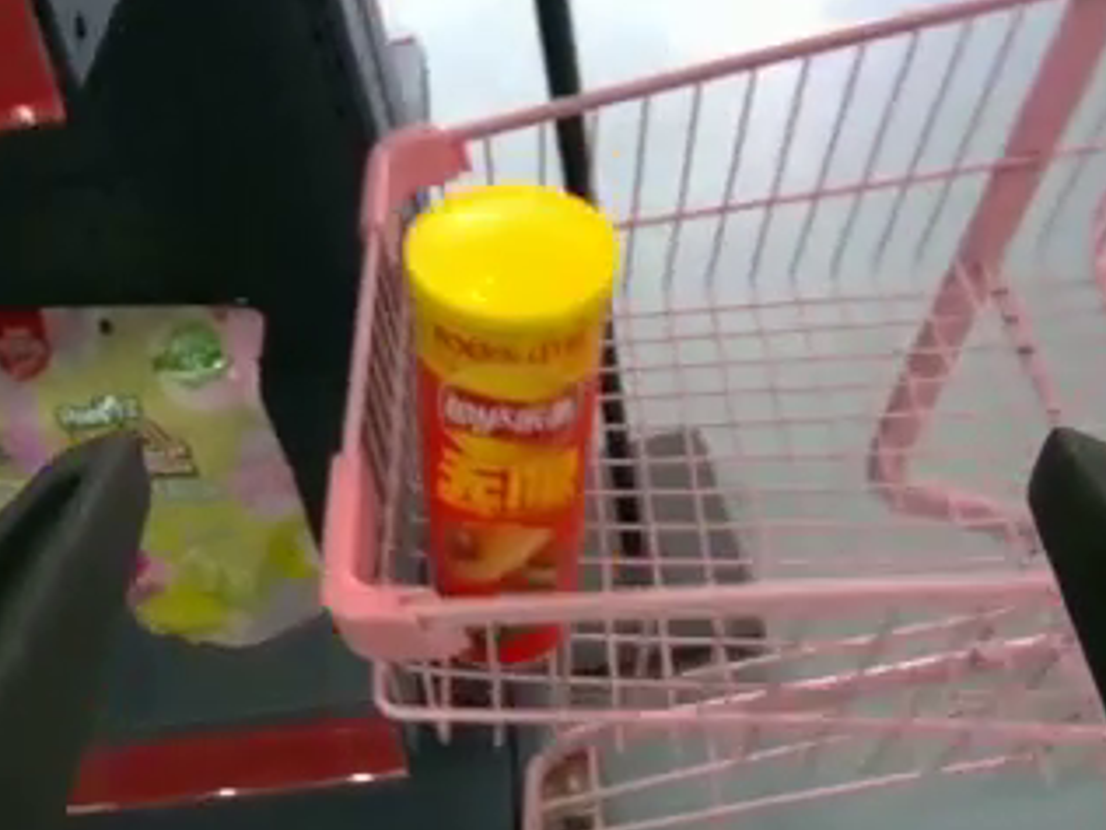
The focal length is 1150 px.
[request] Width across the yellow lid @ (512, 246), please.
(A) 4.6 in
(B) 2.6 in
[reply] (B) 2.6 in
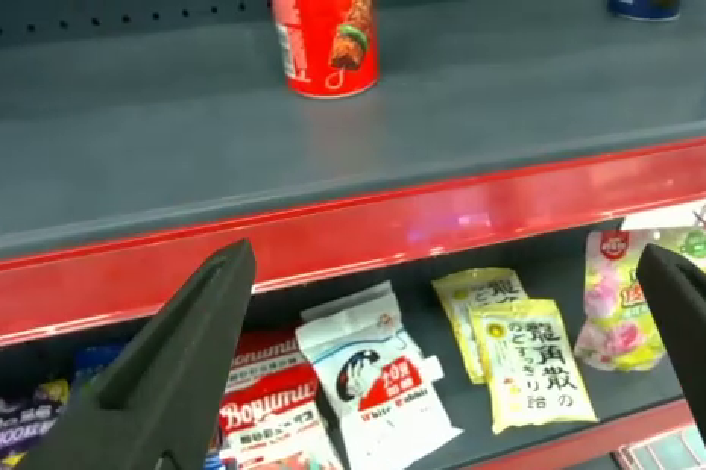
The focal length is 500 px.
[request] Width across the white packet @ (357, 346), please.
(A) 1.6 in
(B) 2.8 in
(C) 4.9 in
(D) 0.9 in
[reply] (C) 4.9 in
